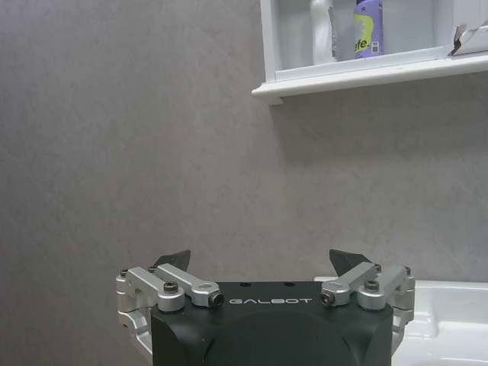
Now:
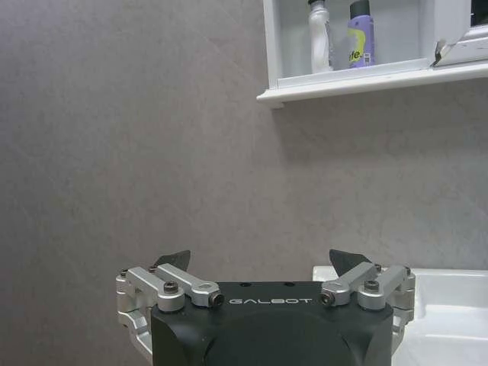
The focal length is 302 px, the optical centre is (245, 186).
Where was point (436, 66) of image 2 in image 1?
[455, 55]
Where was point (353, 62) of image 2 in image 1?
[359, 53]
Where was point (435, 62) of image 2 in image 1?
[453, 50]
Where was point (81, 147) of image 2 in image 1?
[67, 147]
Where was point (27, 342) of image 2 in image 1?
[12, 353]
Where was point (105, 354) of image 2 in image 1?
out of view
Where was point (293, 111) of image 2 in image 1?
[293, 108]
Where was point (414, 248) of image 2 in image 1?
[426, 258]
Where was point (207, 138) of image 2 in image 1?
[199, 137]
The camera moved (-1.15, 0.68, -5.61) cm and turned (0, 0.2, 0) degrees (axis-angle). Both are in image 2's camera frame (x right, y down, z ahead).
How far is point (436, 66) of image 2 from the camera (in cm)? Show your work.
In image 1: (455, 55)
Lens distortion: small
Without the rotation = (455, 55) rotated by (0, -0.2, 0) degrees = (453, 55)
Disparity in x = 453 - 436 = 17 px
Pixels from centre = 453 - 245 = 208 px
Depth = (focal length × move right - pixels from centre × move ahead) / disparity = (302 × (-1.15) - 208 × (-5.61)) / 17 = (-347.3 - (-1166.88)) / 17 = 819.58 / 17 = 48.2 cm
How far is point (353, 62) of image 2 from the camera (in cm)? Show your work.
In image 1: (359, 53)
Lens distortion: small
Without the rotation = (359, 53) rotated by (0, -0.2, 0) degrees = (358, 53)
Disparity in y = 53 - 62 = -9 px, too small to triangulate
Depth ≈ 54.7 cm
